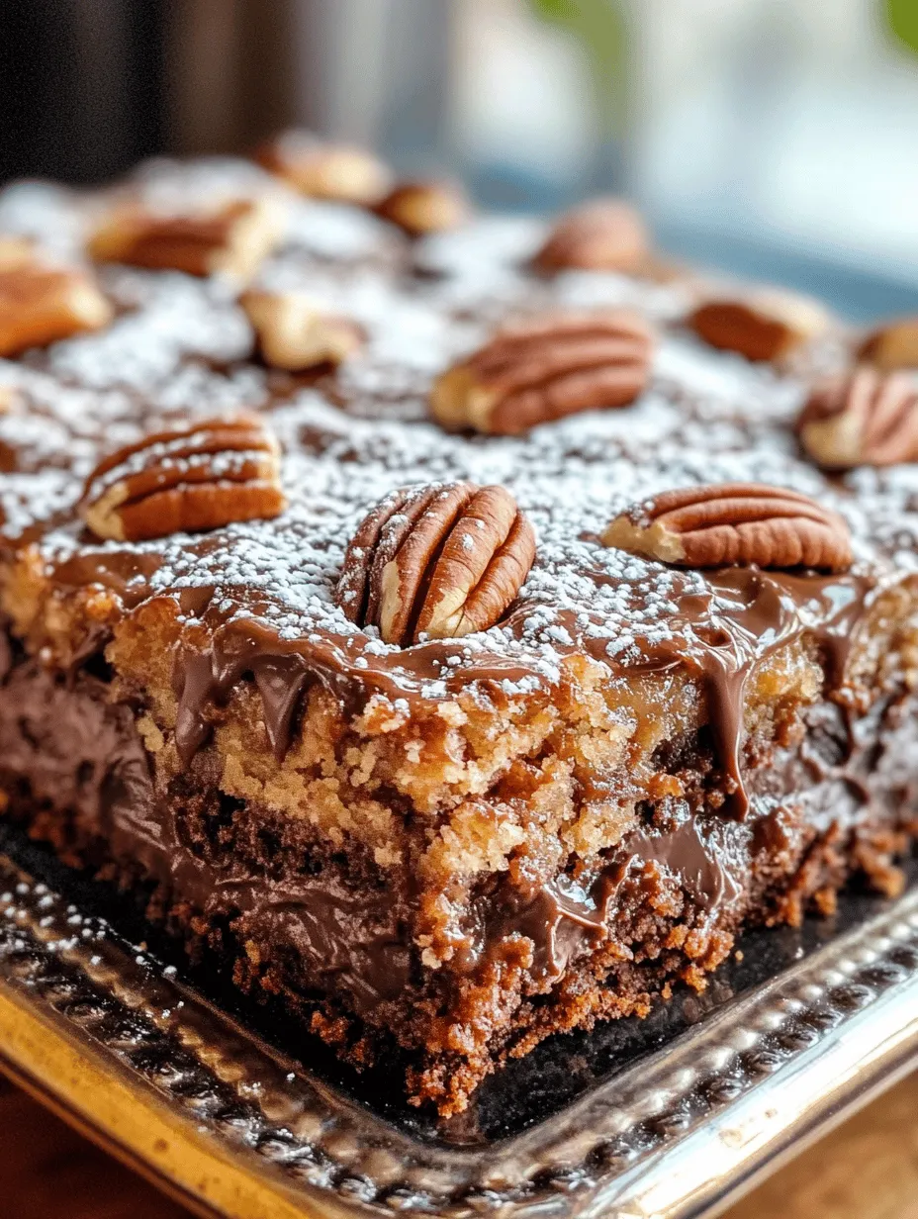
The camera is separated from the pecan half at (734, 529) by 267 mm.
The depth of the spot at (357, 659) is 240 mm.
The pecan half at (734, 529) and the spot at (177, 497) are 70 mm apart.
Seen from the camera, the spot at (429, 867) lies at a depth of 238 mm.
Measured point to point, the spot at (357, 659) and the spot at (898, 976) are 79 mm apart.
